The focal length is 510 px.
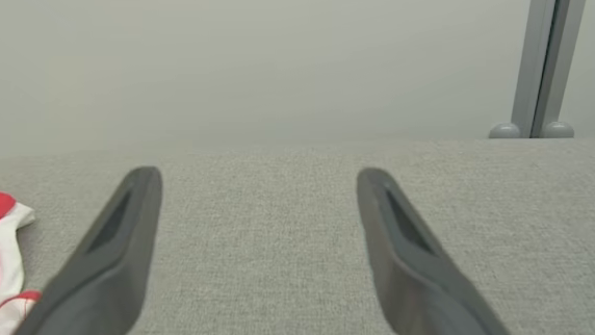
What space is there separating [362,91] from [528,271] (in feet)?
1.466

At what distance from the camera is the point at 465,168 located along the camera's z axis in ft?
1.213

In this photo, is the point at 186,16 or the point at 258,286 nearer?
the point at 258,286

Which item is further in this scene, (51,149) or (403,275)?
(51,149)

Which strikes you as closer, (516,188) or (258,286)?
(258,286)

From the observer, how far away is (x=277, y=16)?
2.095ft

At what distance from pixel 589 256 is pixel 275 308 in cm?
16.6

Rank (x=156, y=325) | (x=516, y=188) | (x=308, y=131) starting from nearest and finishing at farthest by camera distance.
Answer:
(x=156, y=325), (x=516, y=188), (x=308, y=131)

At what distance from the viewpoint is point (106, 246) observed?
8.0cm

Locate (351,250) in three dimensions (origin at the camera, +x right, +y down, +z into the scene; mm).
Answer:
(30, 46, 288)

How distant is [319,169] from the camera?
0.380 m

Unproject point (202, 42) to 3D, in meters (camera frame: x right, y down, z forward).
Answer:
(-0.125, -0.165, 0.662)

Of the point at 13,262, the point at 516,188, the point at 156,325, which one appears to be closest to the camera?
the point at 156,325

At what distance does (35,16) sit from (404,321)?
714 millimetres

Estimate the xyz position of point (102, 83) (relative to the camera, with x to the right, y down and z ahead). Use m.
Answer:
(-0.273, -0.118, 0.700)

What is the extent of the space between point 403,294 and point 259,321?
176mm

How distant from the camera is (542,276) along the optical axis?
10.30 inches

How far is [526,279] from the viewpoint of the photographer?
261 millimetres

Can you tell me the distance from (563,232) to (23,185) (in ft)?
1.243

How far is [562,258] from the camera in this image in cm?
27.2

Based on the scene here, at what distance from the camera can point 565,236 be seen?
0.944ft

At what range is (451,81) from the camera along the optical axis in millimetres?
670

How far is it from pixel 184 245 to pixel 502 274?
17.5 centimetres
